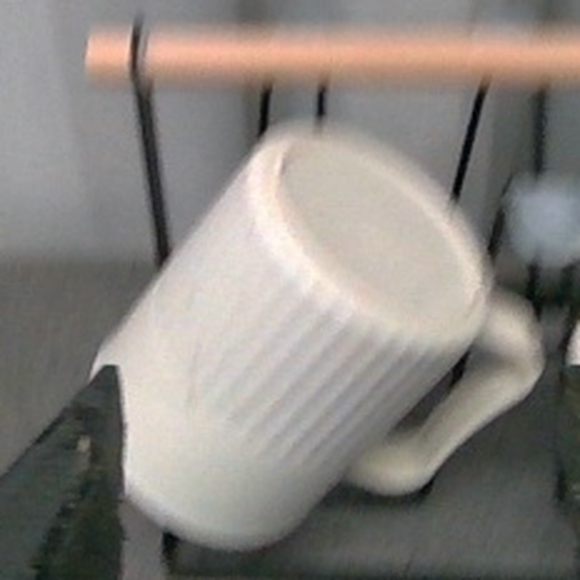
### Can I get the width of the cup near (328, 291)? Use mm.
about 120 millimeters

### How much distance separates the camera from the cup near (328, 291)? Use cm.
about 22.8 centimeters

